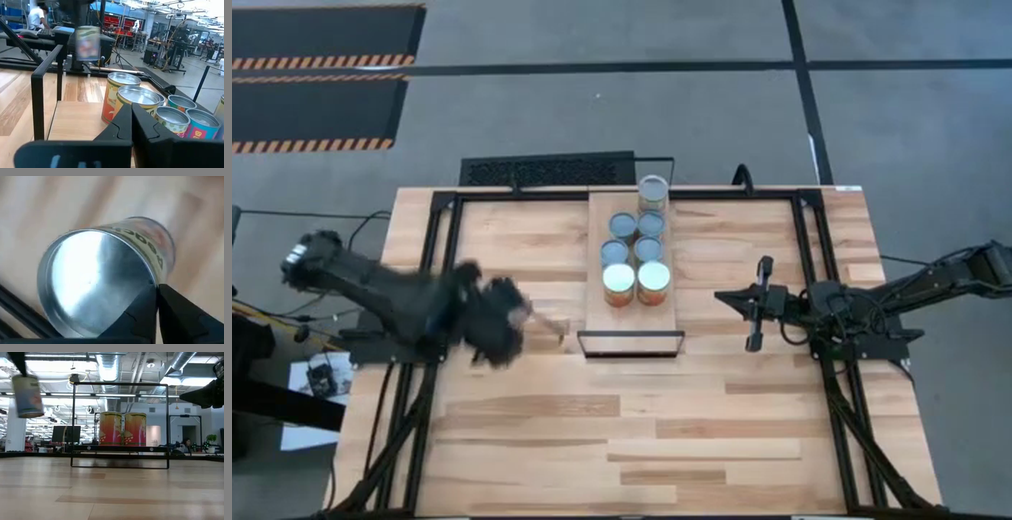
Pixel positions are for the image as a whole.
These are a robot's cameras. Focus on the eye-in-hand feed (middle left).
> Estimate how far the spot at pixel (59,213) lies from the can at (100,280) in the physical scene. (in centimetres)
About 28.6 cm.
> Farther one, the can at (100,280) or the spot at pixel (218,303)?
The spot at pixel (218,303).
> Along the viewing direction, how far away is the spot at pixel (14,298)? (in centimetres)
About 41.5 cm.
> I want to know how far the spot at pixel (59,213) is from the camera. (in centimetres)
About 38.3 cm.
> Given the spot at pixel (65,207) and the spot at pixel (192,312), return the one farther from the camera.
The spot at pixel (65,207).
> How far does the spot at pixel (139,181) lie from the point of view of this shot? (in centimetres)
About 33.2 cm.
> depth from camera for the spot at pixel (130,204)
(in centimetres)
About 33.8 cm.
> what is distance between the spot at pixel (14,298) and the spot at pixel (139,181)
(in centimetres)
About 29.9 cm.
